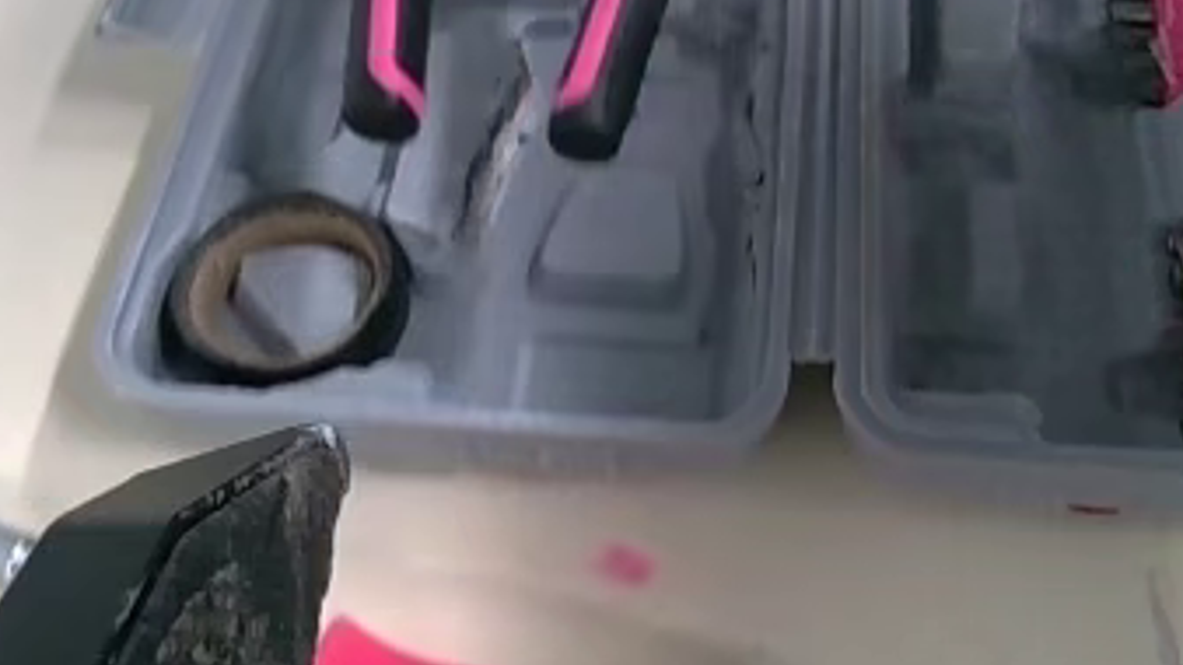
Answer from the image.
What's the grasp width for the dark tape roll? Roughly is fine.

4 cm.

